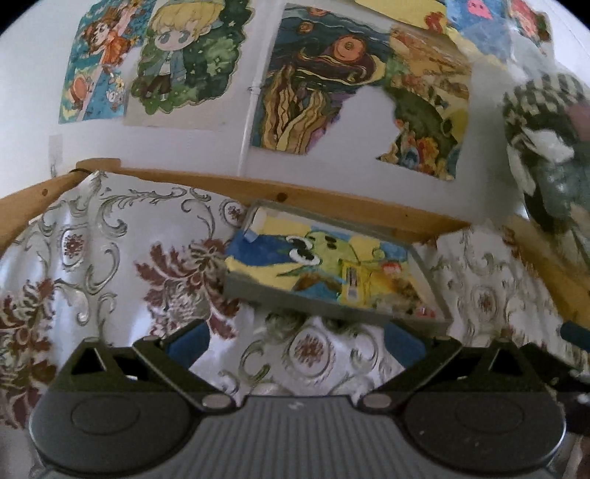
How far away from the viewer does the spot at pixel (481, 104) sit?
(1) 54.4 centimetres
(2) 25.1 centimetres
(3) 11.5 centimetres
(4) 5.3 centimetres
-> 1
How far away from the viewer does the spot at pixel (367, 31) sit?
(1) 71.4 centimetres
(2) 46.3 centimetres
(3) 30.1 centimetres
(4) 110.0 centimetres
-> 2
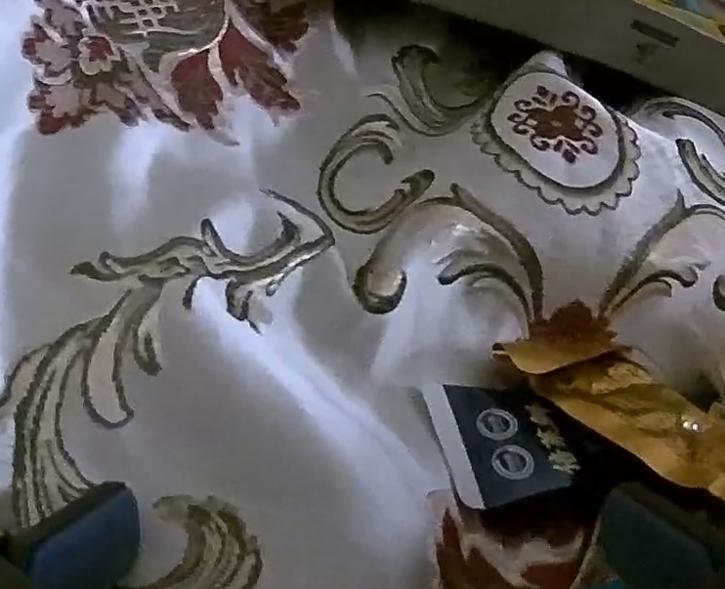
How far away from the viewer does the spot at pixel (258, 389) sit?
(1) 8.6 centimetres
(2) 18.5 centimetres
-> 2
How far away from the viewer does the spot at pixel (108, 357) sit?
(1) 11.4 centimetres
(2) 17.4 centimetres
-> 2
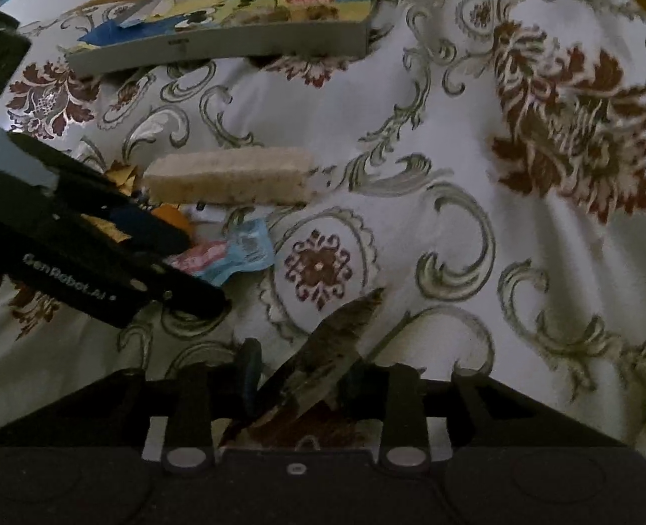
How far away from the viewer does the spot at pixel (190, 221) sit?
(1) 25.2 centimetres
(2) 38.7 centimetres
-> 1
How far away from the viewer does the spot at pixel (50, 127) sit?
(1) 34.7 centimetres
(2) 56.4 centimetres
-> 1
